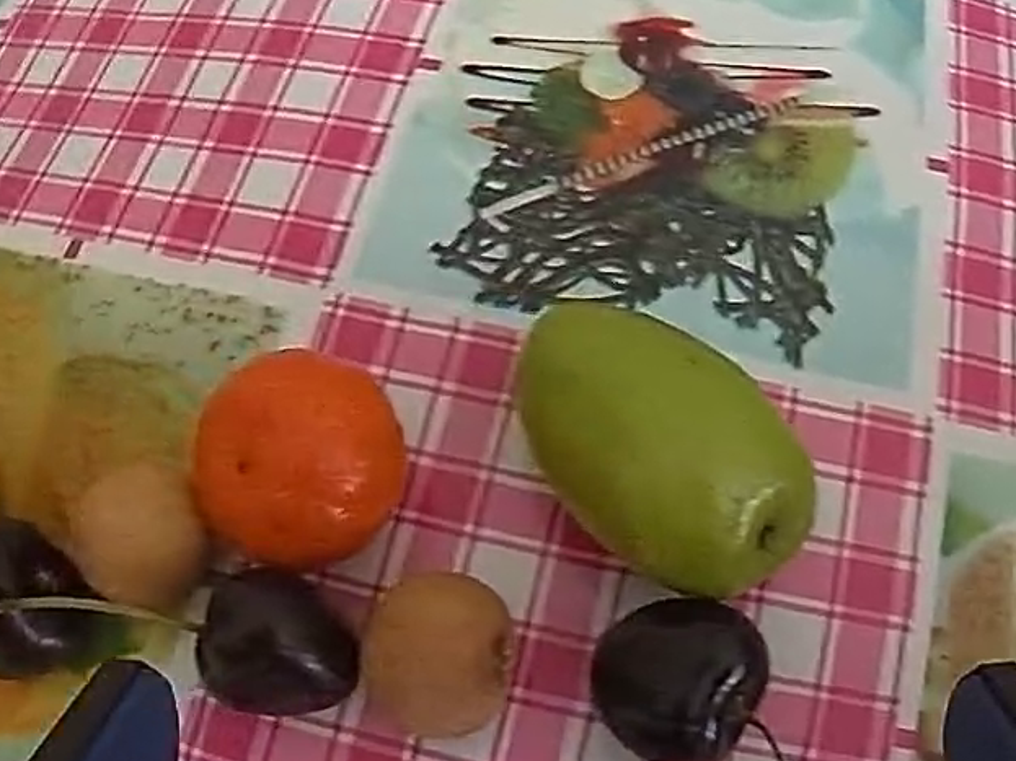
Of the orange seen at column 300, row 442 or the green fruit seen at column 672, row 457, which would a left-moving sweep hit last?
(A) the orange
(B) the green fruit
A
If each object's y is its pixel distance from the top edge of the image, which is farther from zero, the green fruit seen at column 672, row 457 or the pale round fruit seen at column 437, row 641?
(A) the green fruit
(B) the pale round fruit
B
Suppose you trimmed away the right half of the picture. Would most of the green fruit seen at column 672, row 457 remain?
(A) no
(B) yes
A
